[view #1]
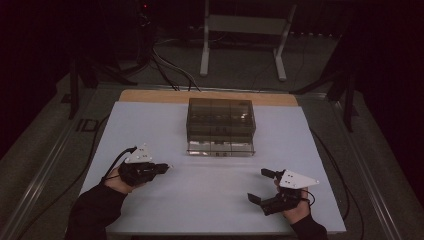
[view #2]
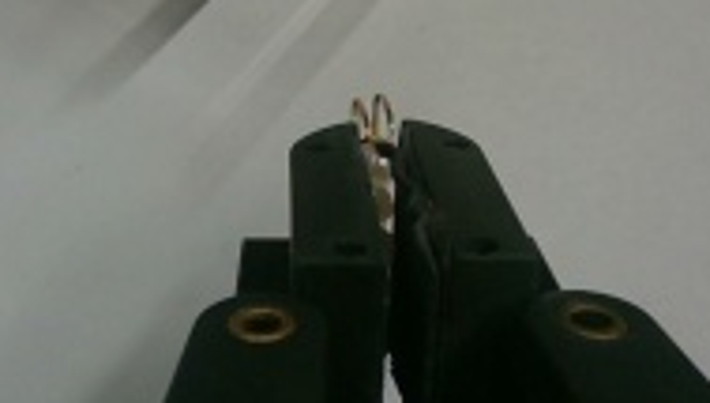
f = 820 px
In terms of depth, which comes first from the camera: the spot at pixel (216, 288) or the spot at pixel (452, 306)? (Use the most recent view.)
The spot at pixel (452, 306).
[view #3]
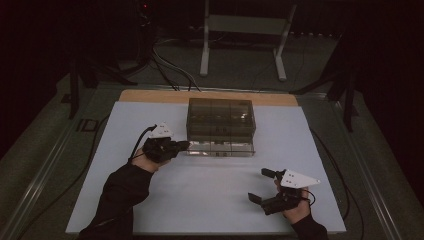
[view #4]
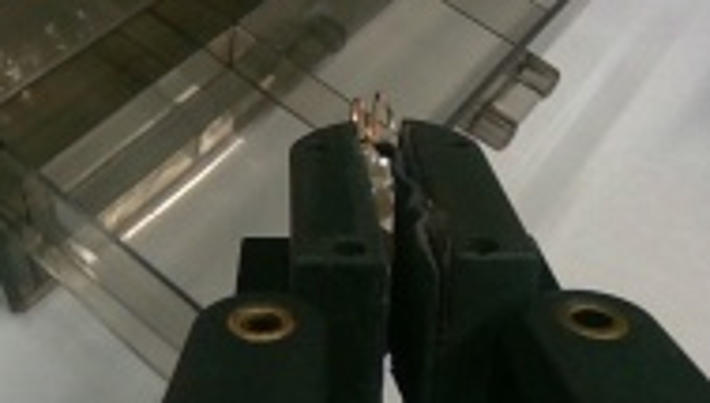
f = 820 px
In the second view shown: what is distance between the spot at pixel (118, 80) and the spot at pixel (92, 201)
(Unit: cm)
3.7 cm.
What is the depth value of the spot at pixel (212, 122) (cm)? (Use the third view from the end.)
21.4 cm.
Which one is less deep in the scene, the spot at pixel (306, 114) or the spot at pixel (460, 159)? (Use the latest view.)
The spot at pixel (460, 159).
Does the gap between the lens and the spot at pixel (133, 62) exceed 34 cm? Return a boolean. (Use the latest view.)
False
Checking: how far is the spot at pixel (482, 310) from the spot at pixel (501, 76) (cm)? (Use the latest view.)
14.7 cm.
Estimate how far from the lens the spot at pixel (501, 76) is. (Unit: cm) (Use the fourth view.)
21.7 cm.
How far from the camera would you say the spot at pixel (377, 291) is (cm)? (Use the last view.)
7.8 cm.
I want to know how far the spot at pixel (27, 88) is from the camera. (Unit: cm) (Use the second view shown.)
21.3 cm.
